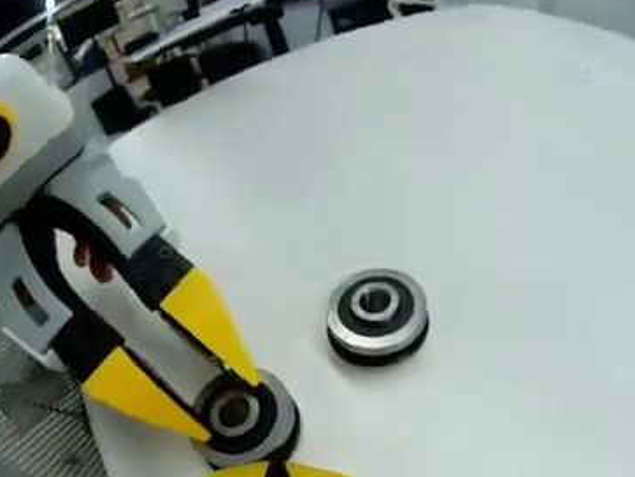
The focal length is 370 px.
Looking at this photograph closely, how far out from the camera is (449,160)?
9.87 inches

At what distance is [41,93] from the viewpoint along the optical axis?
10.2 centimetres

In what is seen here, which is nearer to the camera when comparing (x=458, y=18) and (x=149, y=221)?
(x=149, y=221)

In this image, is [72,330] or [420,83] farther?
[420,83]

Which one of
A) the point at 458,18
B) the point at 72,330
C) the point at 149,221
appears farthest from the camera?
the point at 458,18

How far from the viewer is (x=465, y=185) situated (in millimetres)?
227

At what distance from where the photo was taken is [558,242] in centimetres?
17.4

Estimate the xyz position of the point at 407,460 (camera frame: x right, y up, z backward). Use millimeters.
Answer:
(35, -79, -114)

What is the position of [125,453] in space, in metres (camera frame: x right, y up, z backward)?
(-0.088, -0.099, -0.134)

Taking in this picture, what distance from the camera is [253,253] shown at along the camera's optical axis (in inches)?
8.59

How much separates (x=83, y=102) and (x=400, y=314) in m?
3.936

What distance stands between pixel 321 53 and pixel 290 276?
19.82 inches

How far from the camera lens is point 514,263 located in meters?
0.171

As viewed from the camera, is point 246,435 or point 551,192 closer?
point 246,435

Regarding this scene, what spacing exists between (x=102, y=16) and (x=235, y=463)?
393.9 cm

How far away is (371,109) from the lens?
1.125 ft

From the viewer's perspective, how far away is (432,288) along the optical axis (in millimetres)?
171

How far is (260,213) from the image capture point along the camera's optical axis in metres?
0.248

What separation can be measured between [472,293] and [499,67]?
0.374m

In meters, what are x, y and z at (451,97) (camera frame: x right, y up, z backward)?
(0.135, 0.142, -0.336)

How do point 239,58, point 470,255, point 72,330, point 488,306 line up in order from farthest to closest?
point 239,58 → point 470,255 → point 488,306 → point 72,330

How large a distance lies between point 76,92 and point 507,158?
3.902 meters

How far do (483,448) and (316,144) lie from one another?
257mm
